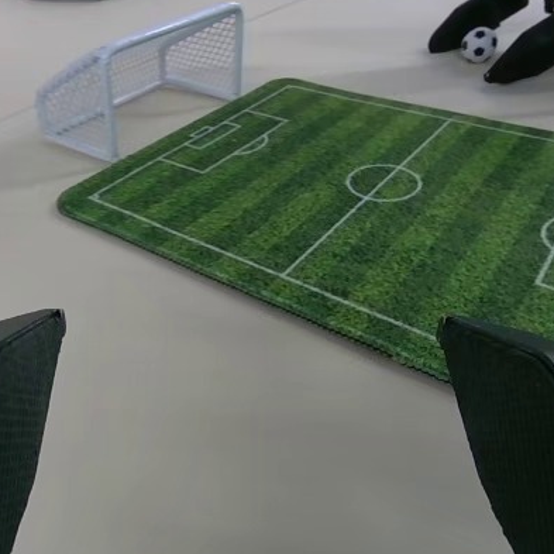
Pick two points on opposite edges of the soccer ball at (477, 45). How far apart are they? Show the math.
Actual span: about 2.3 cm
Endpoints: (461, 45), (496, 45)
Apparent span = 496 - 461 = 35 px
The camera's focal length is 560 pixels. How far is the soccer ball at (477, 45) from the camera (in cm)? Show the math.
Depth = focal length * actual span / apparent span = 560 * 2.3 / 35 = 36.8 cm
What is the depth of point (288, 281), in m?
0.201
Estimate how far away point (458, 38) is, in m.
0.387
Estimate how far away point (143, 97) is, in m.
0.362
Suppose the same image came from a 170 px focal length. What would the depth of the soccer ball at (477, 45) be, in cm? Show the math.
Depth = focal length * actual span / apparent span = 170 * 2.3 / 35 = 11.2 cm
